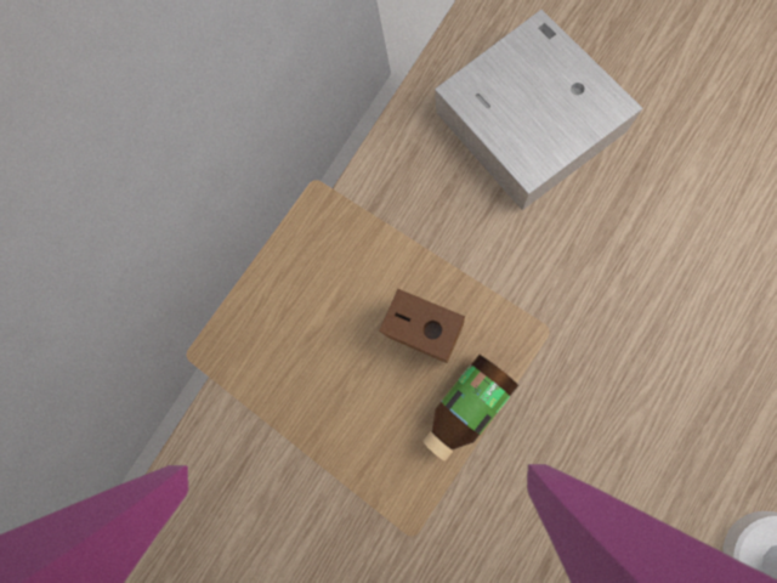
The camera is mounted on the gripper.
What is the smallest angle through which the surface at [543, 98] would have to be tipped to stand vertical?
about 90°
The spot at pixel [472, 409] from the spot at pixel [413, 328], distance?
about 100 millimetres
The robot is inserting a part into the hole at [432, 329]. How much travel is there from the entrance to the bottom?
about 24 millimetres
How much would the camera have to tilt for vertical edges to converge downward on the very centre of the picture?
about 13°
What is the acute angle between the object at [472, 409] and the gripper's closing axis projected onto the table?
about 50°
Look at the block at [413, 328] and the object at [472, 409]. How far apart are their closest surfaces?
about 20 millimetres
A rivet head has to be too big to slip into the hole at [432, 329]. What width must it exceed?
about 19 millimetres
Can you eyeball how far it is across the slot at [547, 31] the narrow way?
about 11 millimetres
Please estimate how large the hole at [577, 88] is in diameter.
about 15 millimetres
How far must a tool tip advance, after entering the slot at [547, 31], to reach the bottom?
about 10 millimetres
